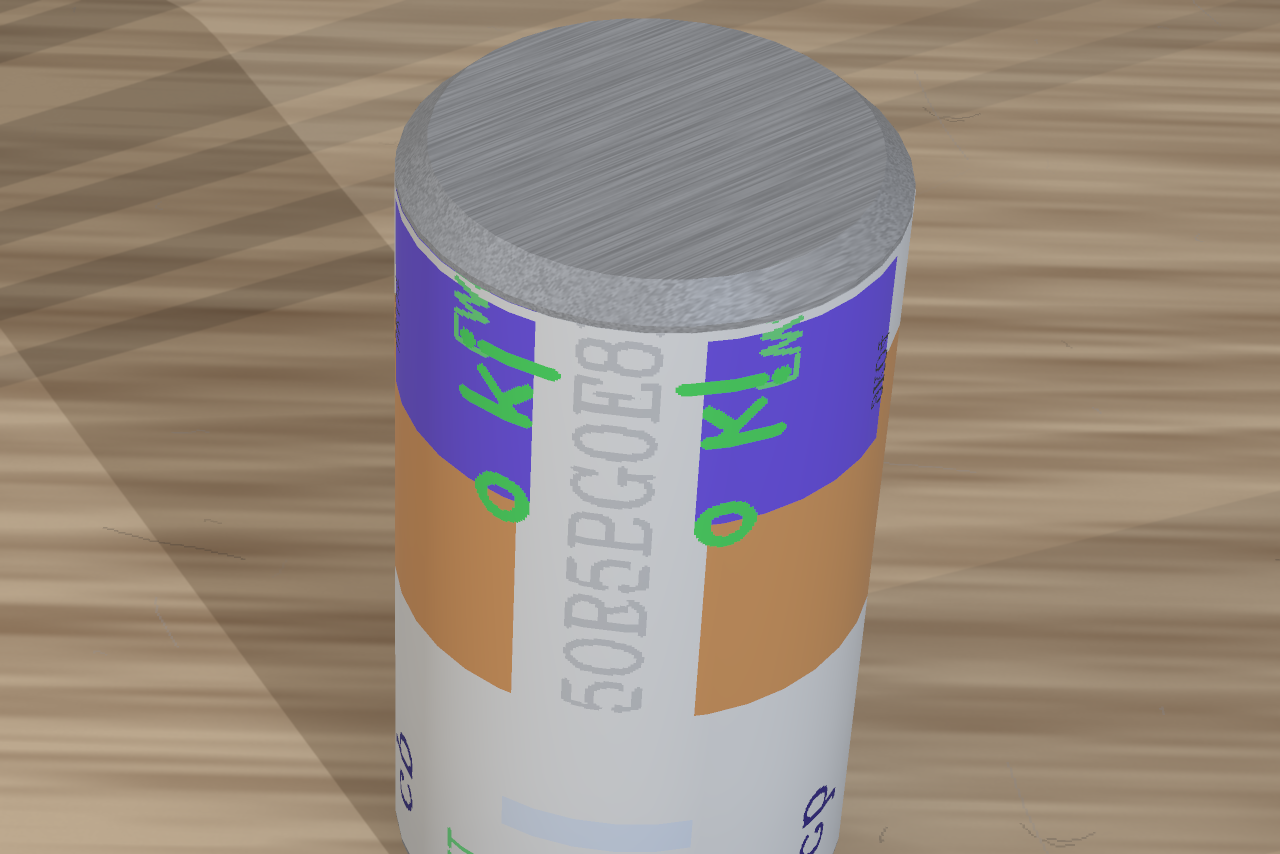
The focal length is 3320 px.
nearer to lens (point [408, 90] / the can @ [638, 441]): can @ [638, 441]
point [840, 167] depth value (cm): 41.6
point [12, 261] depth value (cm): 59.6
